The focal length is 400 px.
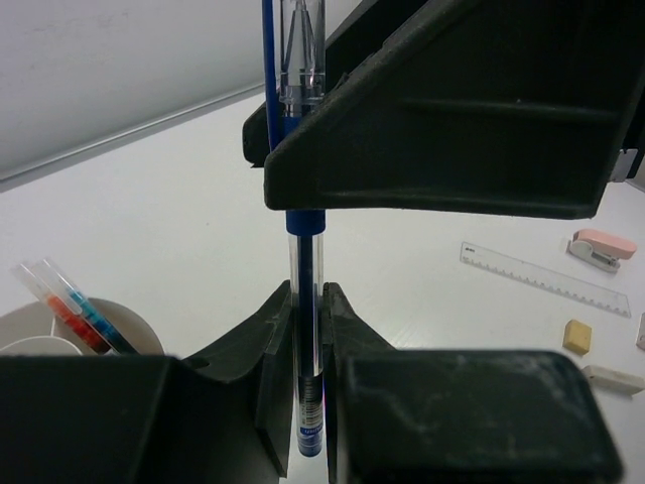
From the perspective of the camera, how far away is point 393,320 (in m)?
0.412

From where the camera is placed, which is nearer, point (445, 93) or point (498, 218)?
point (445, 93)

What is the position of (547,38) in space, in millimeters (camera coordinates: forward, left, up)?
(79, -45, 42)

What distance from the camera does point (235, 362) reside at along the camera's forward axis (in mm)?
75

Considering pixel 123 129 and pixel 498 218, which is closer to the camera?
pixel 498 218

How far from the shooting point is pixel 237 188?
50.6cm

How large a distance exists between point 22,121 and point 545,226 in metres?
0.696

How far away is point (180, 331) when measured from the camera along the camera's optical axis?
1.225 ft

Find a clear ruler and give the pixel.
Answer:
(544, 281)

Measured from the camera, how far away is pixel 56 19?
44.9cm

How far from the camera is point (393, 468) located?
2.9 centimetres

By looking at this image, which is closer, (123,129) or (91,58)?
(91,58)

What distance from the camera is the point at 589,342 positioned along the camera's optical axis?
417mm

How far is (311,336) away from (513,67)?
0.283ft

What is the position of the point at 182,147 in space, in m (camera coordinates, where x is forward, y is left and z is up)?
(0.542, 0.197, 0.137)

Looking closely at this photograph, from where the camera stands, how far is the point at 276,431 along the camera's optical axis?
0.275 ft

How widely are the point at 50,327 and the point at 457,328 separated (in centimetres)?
36.3

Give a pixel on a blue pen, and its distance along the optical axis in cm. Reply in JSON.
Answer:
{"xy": [304, 247], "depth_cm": 10.4}

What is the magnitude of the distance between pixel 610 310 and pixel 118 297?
546mm
